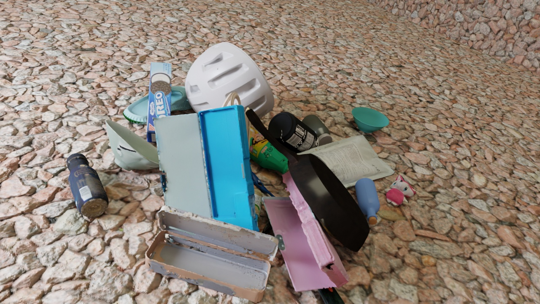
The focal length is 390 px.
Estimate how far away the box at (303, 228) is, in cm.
73.4
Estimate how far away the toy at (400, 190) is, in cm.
96.9
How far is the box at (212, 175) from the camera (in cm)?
74.1
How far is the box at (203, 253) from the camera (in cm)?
67.2
